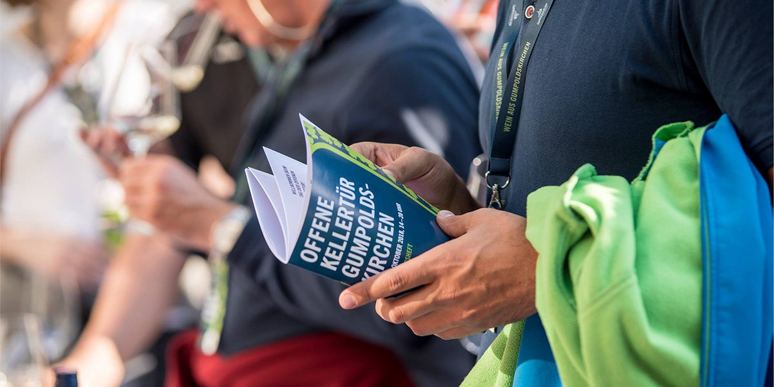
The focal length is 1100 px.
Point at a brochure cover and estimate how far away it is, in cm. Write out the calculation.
Pixel: (340, 212)
Edge pixels: (247, 177), (440, 243)
Size in pixels = √((440 - 247)² + (243 - 177)²) = 204 px
True size ≈ 18.5 cm
Distance = focal length · true size / size in pixels = 1100 · 18.5 / 204 = 99.8 cm
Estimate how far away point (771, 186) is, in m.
0.949
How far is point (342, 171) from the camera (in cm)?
98.8
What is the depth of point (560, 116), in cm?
106.2
